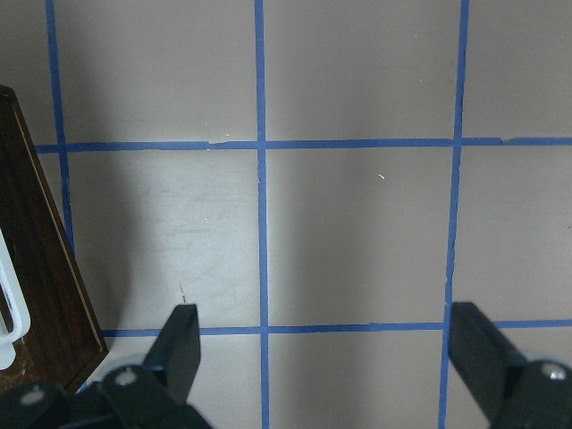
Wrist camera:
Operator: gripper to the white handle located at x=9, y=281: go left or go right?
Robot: left
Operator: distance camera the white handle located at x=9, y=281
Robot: ~34.9 cm
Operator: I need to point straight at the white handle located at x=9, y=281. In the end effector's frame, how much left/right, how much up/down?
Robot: 25.3 cm to the left, then 5.7 cm down
